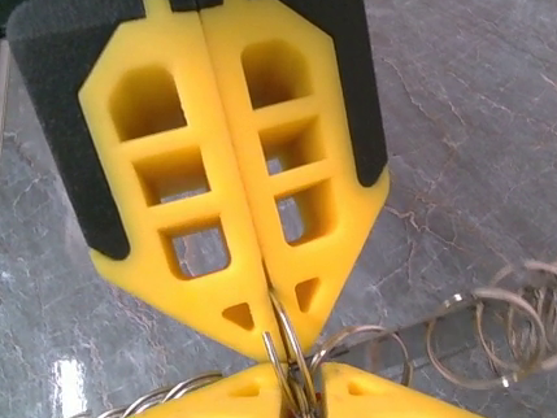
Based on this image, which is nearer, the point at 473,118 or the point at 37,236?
the point at 37,236

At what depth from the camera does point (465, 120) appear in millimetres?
340

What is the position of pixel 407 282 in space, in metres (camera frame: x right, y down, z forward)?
(0.070, 0.040, 0.273)

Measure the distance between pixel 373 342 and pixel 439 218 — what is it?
0.089 meters

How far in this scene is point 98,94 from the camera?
0.076m

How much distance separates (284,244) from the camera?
89 mm

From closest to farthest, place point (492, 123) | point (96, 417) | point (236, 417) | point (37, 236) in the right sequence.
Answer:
point (236, 417)
point (96, 417)
point (37, 236)
point (492, 123)

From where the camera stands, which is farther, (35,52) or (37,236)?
(37,236)

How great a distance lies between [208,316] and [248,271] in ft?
0.033

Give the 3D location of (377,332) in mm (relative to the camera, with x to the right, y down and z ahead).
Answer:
(50, 62, 254)

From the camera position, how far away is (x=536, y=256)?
276mm

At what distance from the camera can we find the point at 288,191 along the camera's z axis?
8.7 cm

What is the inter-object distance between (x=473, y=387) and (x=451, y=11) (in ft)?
1.030

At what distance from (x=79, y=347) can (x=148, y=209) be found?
214 mm

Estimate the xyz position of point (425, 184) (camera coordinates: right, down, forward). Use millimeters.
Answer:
(91, -15, 310)

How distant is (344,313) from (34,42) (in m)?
0.219

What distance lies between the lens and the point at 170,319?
0.271 m

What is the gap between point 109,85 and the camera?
0.076 m

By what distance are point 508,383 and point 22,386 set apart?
23.6cm

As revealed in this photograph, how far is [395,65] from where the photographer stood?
1.243 feet

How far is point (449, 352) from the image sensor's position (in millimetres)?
246

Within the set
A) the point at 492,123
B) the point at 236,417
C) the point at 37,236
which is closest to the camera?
the point at 236,417

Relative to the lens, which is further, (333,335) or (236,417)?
(333,335)
